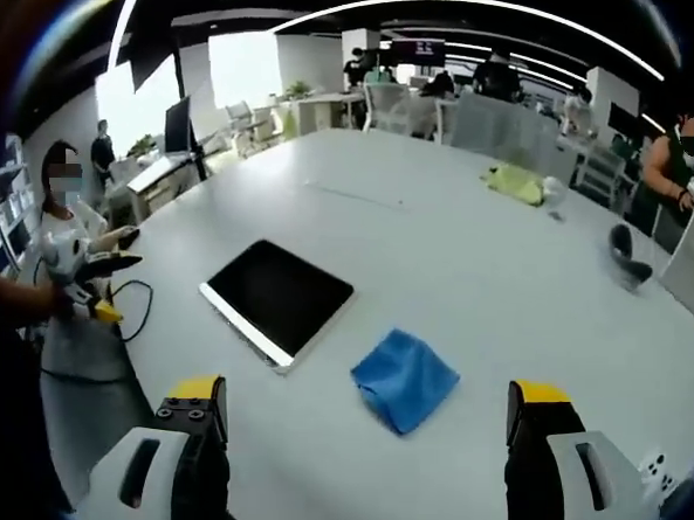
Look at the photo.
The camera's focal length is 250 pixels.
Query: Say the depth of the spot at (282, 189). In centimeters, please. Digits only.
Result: 63.7
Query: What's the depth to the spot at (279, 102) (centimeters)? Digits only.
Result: 389.0
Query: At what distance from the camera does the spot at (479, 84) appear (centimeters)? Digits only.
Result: 166.0
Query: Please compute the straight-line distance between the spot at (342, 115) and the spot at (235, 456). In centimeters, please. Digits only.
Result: 518.4
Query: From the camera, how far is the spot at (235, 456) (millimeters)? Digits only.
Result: 187
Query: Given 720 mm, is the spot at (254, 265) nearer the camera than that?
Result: Yes
